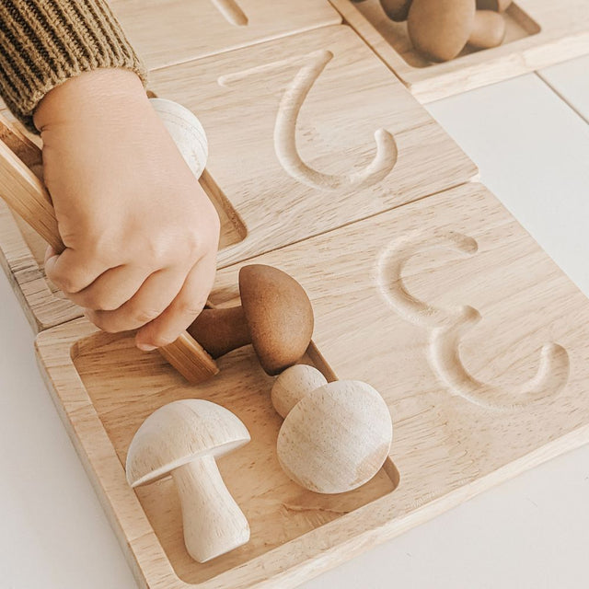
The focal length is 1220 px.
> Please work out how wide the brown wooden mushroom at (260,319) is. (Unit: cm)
Maybe 3.7 cm.
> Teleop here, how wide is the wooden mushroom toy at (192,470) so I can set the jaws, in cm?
About 3.8 cm.
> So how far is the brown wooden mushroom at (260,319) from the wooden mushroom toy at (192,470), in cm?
That's roughly 5.6 cm.
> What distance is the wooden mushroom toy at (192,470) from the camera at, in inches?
Looks like 14.8 in.
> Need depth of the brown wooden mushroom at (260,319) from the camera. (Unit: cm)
40.0 cm, roughly.
